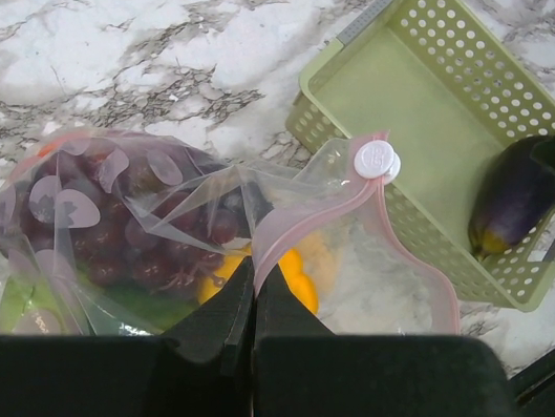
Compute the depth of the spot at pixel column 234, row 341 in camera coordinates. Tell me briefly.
Around 2.9 inches.
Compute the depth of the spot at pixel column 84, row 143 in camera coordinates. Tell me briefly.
Around 9.2 inches.
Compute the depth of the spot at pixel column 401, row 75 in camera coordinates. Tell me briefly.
Around 18.8 inches.
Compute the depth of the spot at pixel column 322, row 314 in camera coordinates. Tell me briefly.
Around 15.5 inches.
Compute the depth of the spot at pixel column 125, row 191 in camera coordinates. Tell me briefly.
Around 8.9 inches.
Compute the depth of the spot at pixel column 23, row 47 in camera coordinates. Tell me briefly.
Around 14.6 inches.
